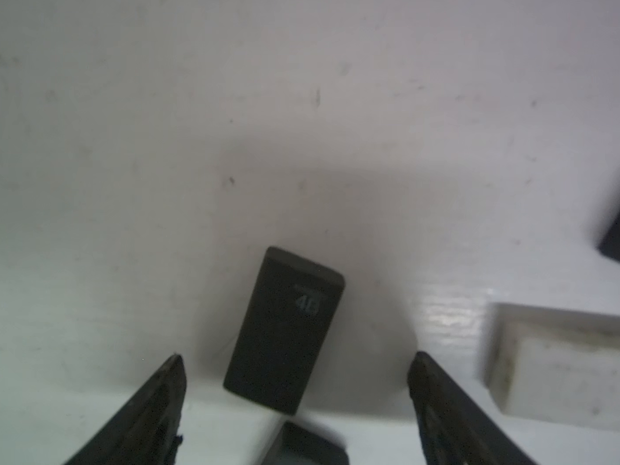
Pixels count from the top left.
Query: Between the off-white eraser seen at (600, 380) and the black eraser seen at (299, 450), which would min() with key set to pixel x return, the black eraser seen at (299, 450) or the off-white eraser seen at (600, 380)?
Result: The black eraser.
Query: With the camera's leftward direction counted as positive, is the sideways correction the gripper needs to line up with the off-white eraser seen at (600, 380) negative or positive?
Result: Negative.
